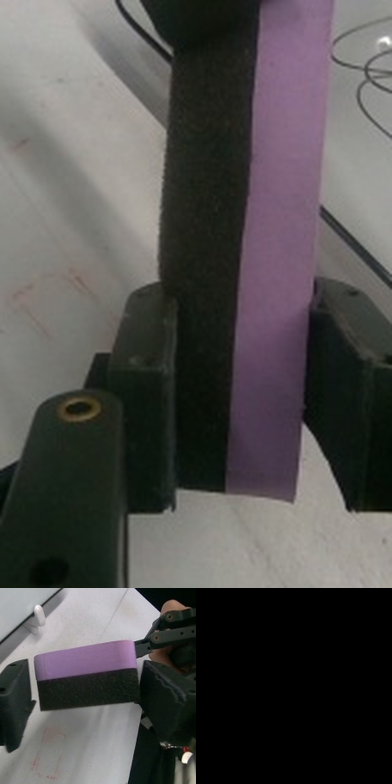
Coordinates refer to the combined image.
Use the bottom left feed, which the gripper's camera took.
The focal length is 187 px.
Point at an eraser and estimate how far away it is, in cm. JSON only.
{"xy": [85, 679], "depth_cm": 10.0}
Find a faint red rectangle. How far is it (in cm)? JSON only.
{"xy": [47, 756], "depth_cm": 17.8}
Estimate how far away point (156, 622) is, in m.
0.172
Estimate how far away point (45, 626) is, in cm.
24.3
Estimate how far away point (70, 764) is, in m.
0.186
